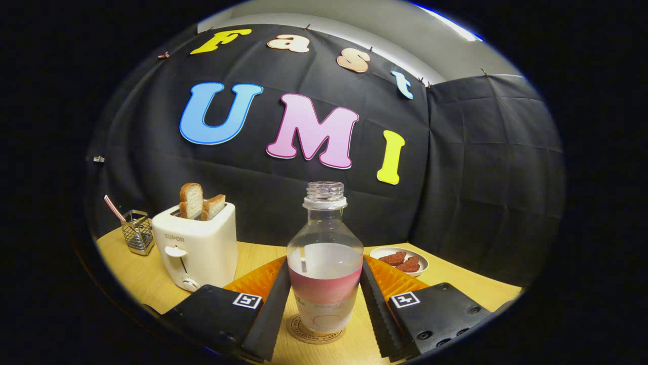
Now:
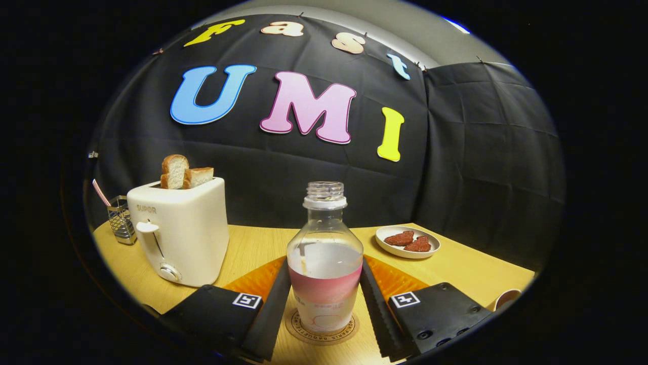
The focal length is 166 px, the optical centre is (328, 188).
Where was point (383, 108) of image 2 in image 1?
[385, 131]
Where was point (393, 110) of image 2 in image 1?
[394, 132]
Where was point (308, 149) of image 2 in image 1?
[311, 174]
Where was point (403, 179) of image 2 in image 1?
[401, 201]
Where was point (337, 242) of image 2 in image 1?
moved
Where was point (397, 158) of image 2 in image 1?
[396, 181]
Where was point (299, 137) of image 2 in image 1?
[303, 162]
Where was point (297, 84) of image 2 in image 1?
[302, 108]
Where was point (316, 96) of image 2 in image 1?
[319, 121]
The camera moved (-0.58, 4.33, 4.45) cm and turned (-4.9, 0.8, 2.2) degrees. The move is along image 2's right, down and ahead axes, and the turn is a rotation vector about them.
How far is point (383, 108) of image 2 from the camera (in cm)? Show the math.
Match in image 1: (385, 131)
Lens distortion: too large to triangulate
Depth by eye ≈ 68.4 cm
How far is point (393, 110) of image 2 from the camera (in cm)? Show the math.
Match in image 1: (394, 132)
Lens distortion: too large to triangulate
Depth by eye ≈ 71.6 cm
